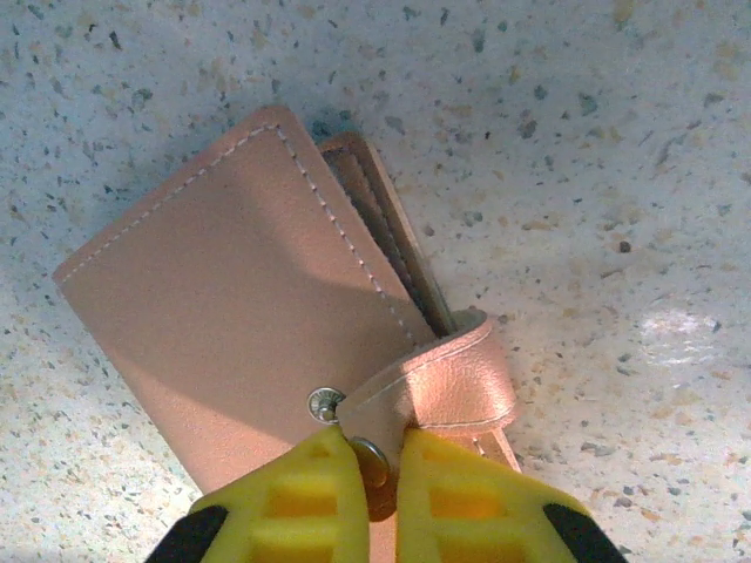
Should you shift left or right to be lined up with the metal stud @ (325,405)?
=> left
